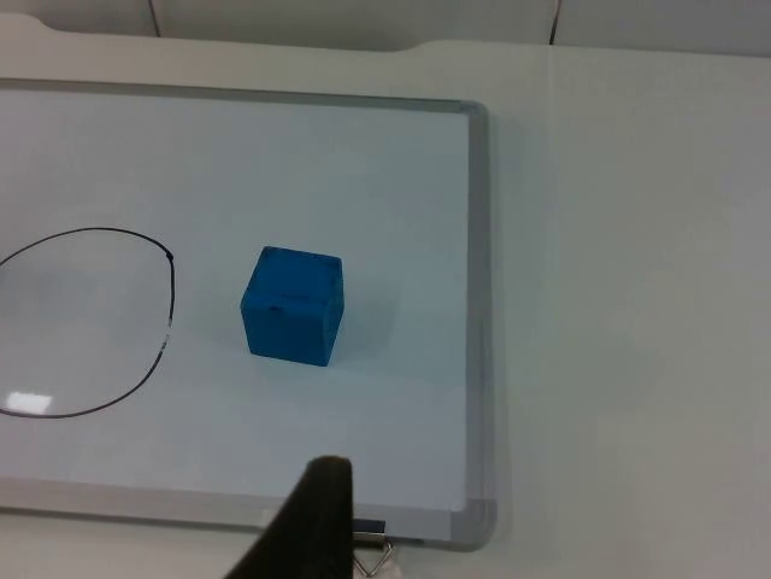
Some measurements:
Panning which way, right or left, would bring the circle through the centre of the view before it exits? Left.
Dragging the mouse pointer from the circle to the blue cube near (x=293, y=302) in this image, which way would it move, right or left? Right.
